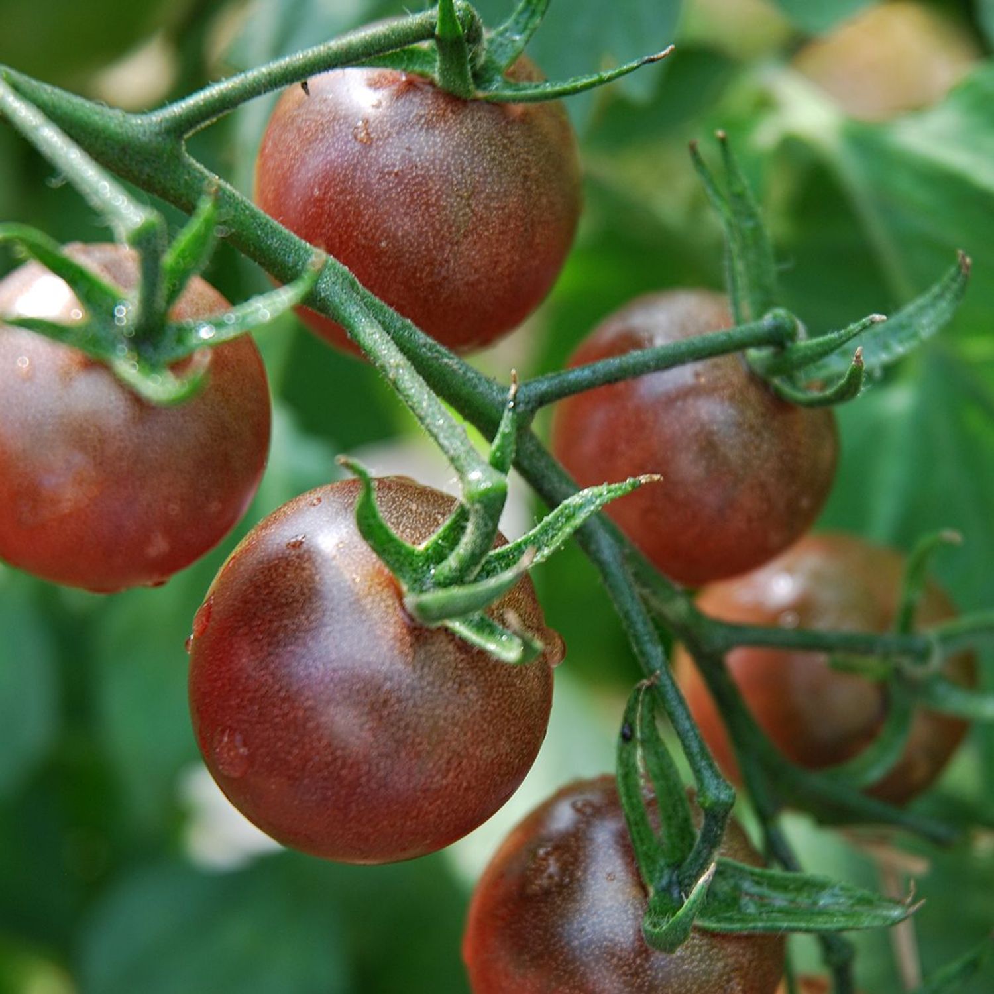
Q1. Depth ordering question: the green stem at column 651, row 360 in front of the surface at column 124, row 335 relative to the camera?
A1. No.

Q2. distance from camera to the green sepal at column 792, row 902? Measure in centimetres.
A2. ~19.4 centimetres.

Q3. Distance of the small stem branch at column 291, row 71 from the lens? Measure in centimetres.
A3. ~18.4 centimetres.

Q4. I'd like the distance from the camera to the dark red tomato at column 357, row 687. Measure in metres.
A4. ~0.176 metres.

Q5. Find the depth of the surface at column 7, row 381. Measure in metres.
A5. ~0.187 metres.

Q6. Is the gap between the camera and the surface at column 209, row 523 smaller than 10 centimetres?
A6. No.

